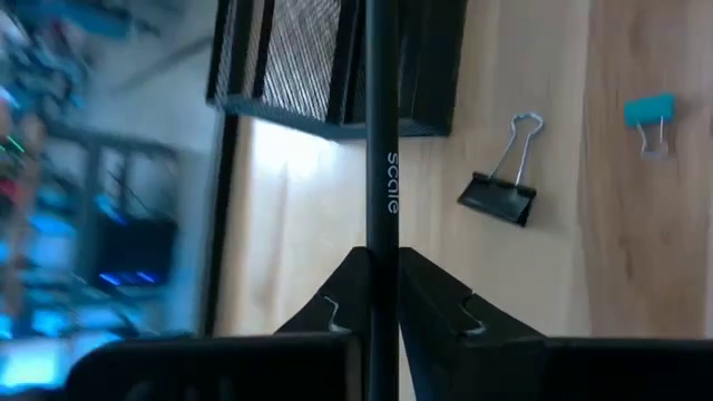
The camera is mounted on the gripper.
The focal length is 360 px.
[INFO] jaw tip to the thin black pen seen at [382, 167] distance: 3.3 cm
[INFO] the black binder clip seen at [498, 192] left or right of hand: right
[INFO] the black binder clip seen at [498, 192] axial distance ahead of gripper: 8.8 cm
